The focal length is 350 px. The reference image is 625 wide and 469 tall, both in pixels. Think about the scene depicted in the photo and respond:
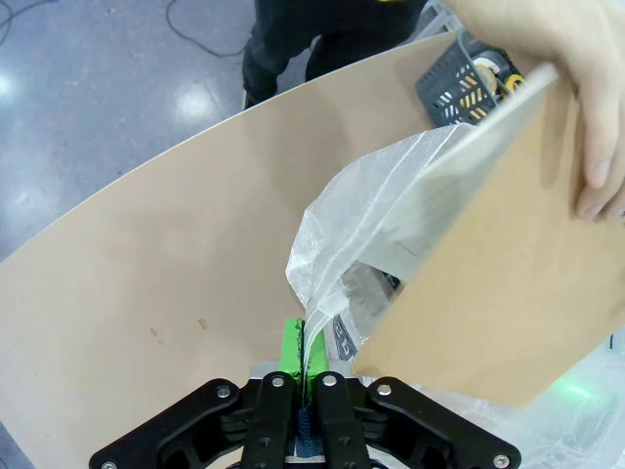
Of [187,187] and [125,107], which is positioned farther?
[125,107]

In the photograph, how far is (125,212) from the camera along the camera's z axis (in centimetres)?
36.5

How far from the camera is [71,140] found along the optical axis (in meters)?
1.19

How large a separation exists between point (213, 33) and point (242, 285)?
1355mm

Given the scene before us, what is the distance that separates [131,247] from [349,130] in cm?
29.1

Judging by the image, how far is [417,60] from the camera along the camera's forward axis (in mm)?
435

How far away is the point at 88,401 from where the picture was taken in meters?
0.35

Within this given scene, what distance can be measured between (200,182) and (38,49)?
63.68 inches

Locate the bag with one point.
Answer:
[370,224]

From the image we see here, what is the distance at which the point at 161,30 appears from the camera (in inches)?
49.64

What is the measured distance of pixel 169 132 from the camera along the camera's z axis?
1272 millimetres

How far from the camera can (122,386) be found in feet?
1.18

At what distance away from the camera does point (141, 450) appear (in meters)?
0.07

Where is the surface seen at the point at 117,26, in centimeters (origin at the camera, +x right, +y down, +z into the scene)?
(-87.4, -95.5, 121.8)

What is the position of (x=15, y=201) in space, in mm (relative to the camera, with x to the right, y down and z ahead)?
(-1265, -161, 1123)

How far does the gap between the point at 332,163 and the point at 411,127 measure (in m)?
0.12

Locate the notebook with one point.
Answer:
(489, 264)

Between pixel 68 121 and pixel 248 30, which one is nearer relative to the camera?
pixel 68 121

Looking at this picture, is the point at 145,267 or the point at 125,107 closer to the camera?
the point at 145,267
